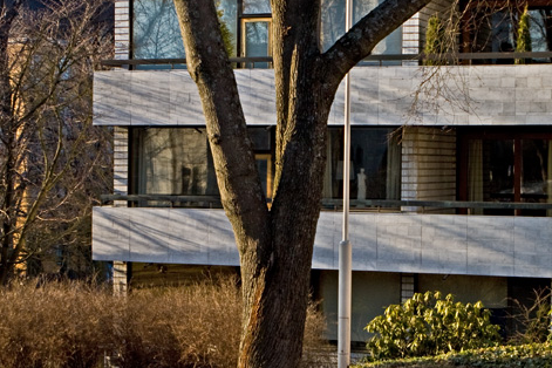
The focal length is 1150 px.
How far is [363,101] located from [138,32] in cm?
631

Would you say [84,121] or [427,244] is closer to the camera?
[427,244]

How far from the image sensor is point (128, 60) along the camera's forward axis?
2719 centimetres

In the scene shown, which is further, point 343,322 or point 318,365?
point 318,365

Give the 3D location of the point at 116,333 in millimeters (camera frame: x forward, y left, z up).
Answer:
(17853, 2467, -2316)

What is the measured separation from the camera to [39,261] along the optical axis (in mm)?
39459

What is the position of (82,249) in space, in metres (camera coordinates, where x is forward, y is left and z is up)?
(39.21, 6.57, -2.21)

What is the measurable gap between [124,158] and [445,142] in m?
7.80

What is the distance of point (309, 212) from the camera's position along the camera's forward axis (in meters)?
10.3

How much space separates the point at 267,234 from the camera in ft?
33.5

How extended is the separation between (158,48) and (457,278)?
8964mm

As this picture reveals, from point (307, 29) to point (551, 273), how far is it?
1437 cm

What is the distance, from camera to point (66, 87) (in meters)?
34.3

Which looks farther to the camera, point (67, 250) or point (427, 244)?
point (67, 250)

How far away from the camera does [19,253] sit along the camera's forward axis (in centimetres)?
3239

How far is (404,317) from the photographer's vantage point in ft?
63.8

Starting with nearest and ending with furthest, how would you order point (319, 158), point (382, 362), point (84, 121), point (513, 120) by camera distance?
point (319, 158) → point (382, 362) → point (513, 120) → point (84, 121)

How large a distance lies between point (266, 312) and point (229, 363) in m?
7.18

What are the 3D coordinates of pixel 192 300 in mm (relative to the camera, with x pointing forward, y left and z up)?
(17966, 1299, -1823)

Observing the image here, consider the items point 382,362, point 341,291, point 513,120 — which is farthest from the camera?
point 513,120

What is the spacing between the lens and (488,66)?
23.9 metres

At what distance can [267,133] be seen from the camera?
26.7m

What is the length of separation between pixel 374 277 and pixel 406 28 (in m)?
5.64
